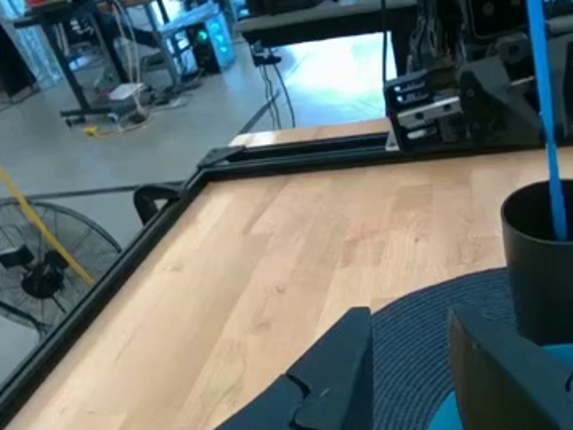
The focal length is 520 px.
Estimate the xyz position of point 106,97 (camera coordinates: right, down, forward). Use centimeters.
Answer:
(-153.9, -102.3, 481.4)

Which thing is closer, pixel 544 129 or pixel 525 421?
pixel 525 421

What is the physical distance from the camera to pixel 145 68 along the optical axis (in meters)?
5.052

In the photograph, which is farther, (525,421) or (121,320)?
(121,320)

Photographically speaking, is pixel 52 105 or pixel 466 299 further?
pixel 52 105

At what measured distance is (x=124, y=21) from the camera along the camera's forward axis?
4.756 m

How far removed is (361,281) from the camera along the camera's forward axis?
0.507m

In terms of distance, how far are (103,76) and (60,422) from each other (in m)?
5.139

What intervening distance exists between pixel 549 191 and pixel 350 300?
0.222 metres

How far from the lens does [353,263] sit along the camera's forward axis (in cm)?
53.4

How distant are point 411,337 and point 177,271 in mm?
305

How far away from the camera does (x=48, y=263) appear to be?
5.966 ft

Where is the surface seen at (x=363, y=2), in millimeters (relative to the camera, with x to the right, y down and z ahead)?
(157, -424, 1041)

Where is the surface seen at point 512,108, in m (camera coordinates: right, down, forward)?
(0.136, -0.064, 0.299)

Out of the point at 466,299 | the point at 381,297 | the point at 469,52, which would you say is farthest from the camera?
the point at 381,297

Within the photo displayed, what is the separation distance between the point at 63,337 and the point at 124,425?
0.502 feet

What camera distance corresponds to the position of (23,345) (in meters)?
2.138

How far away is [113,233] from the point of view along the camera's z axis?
9.219ft

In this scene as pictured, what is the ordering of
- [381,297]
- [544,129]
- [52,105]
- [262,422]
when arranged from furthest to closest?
[52,105] → [381,297] → [544,129] → [262,422]

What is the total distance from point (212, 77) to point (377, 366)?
499.8 centimetres

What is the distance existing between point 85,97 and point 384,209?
4.831 metres

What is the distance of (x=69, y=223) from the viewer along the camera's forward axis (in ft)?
5.699

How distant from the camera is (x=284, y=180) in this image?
2.468 ft
